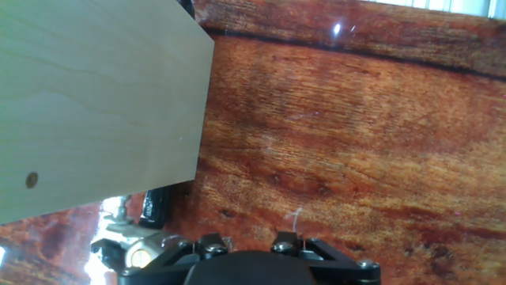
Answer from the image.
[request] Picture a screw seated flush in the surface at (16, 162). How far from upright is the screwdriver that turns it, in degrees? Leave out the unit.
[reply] 88
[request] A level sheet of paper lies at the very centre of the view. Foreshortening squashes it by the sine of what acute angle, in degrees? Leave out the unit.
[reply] 79
